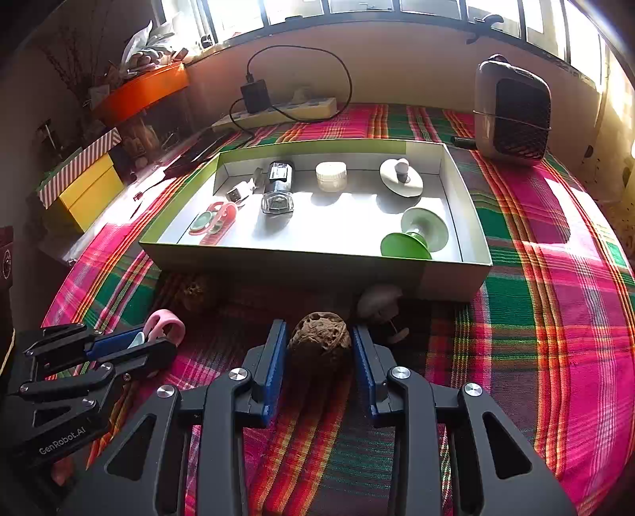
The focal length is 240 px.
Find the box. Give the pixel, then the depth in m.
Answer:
(317, 270), 0.130 m

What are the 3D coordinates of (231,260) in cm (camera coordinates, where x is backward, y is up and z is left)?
(-14.2, 0.3, 5.1)

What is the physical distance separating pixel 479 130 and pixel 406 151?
0.424 feet

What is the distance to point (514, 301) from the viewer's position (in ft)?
0.386

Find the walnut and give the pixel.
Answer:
(319,341)

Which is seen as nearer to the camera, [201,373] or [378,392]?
[378,392]

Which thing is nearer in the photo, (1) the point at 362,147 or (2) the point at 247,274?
(2) the point at 247,274

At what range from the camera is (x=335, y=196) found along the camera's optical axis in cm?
20.6

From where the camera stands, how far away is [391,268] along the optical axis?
0.380 feet

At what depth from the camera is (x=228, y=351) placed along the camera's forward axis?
0.432 ft

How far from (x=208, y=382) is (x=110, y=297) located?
159mm

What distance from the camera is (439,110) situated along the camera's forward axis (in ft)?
1.228

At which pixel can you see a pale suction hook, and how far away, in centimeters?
(380, 308), 11.1 centimeters

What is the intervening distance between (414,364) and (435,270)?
49 mm

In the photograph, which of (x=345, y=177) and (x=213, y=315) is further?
(x=345, y=177)

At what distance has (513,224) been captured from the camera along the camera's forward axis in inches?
6.20

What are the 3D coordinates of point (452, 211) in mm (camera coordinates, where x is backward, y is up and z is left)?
(-170, 43, -109)

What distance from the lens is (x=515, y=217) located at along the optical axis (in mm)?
161

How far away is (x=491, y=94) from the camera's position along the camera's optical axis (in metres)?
0.164

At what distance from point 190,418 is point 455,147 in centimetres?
36.5
